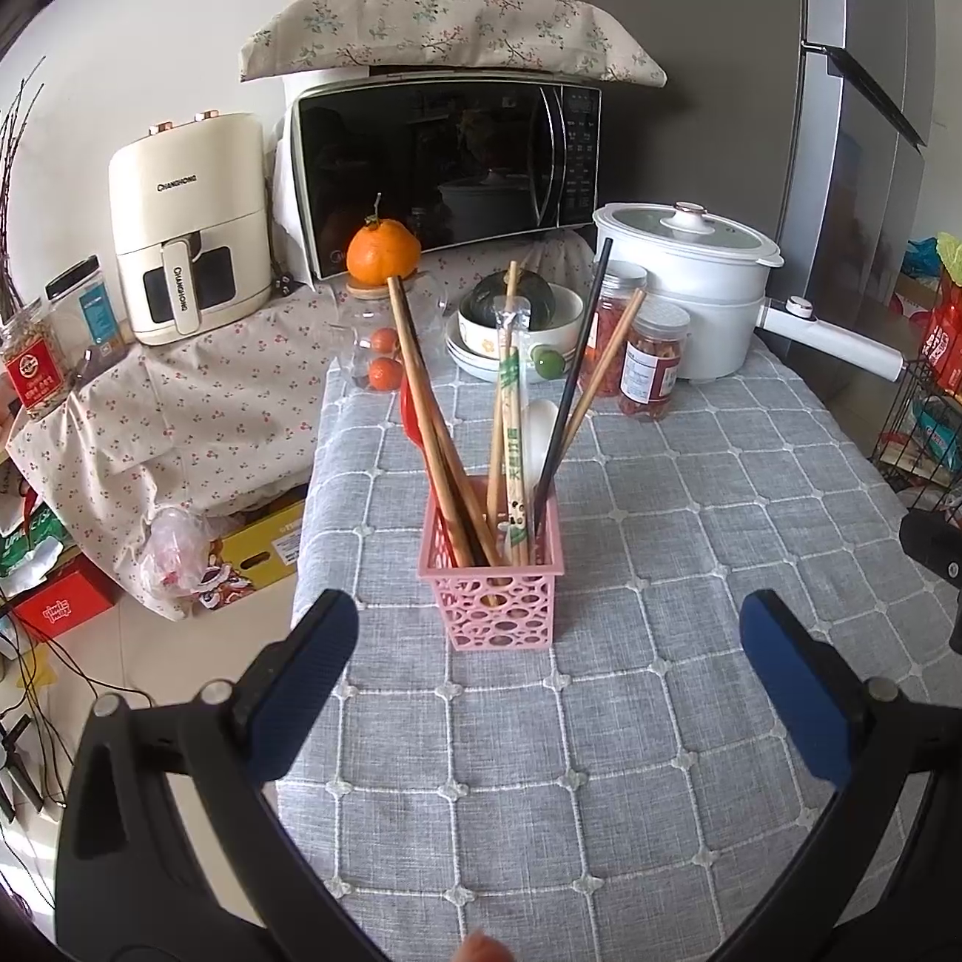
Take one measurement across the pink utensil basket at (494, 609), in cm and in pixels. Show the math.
True size ≈ 7.5 cm
Opposite edges: (418, 574), (564, 568)
Apparent size = √((564 − 418)² + (574 − 568)²) = 146 px
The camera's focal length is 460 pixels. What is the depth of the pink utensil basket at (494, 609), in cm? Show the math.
Depth = focal length × true size / apparent size = 460 × 7.5 / 146 = 23.6 cm
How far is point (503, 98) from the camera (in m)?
0.455
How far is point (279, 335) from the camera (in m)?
0.520
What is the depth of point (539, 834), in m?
0.197
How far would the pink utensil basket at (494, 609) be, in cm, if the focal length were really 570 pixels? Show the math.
Depth = focal length × true size / apparent size = 570 × 7.5 / 146 = 29.3 cm
